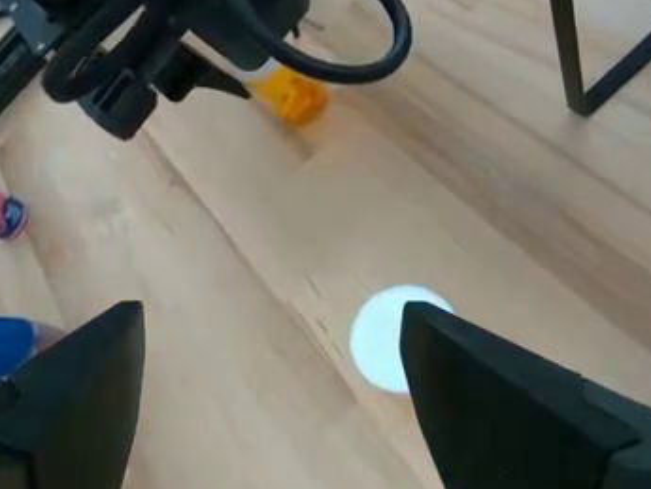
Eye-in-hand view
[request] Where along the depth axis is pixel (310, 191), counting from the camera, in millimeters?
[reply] 389 mm, roughly.
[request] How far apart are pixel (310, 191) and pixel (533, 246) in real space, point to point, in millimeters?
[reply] 134 mm
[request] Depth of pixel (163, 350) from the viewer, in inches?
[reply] 15.2 in.
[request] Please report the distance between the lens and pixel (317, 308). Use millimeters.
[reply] It's about 356 mm away.
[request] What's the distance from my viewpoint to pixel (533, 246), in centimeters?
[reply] It's roughly 32.3 cm from the lens.
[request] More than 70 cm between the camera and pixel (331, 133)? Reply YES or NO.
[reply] NO
